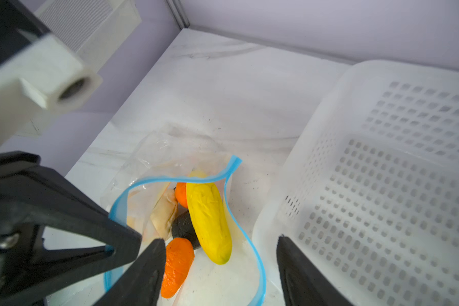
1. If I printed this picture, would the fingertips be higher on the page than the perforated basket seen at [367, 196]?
No
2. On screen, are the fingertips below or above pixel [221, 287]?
Above
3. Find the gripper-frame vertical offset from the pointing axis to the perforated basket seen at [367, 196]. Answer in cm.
Down: 7.9 cm
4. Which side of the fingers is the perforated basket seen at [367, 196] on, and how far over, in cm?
Right: 21.2 cm
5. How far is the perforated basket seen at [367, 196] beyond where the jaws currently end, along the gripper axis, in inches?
4.9 in
